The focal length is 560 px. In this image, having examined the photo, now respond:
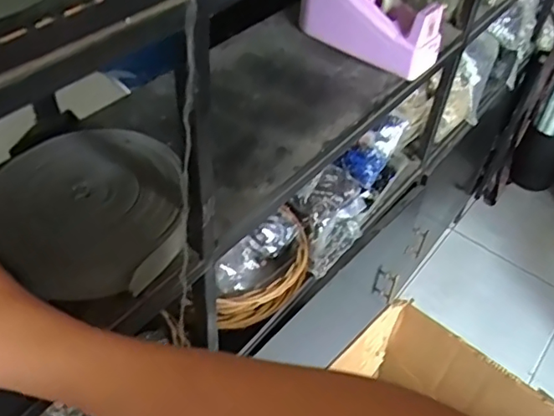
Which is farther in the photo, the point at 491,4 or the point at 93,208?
the point at 491,4

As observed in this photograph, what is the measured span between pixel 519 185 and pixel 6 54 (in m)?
1.990

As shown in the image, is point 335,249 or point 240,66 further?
point 335,249

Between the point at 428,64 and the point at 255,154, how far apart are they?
30.3 cm

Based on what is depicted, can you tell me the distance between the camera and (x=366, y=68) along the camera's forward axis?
2.460 feet

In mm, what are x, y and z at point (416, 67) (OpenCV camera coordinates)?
(185, -186, 739)

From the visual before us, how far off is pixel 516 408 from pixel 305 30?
0.562 metres

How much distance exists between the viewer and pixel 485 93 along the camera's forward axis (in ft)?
3.794

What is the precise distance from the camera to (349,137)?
69.7 cm

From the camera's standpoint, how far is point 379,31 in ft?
2.379

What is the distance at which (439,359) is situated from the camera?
2.155 ft

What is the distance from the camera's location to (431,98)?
0.984m

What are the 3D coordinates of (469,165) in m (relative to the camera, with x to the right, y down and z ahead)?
(0.609, -0.135, 1.772)

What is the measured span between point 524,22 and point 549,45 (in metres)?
0.260

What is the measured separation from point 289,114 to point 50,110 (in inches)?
10.44

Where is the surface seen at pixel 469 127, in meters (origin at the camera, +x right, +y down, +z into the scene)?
(0.395, -0.165, 1.146)

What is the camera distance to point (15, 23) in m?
0.278

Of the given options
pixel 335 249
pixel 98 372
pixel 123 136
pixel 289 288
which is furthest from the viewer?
pixel 335 249

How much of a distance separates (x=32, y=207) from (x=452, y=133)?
84.0cm

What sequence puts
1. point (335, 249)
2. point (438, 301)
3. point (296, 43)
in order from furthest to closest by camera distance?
point (438, 301), point (335, 249), point (296, 43)

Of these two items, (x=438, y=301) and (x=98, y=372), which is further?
(x=438, y=301)

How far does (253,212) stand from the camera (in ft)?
1.960

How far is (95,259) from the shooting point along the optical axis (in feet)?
1.543
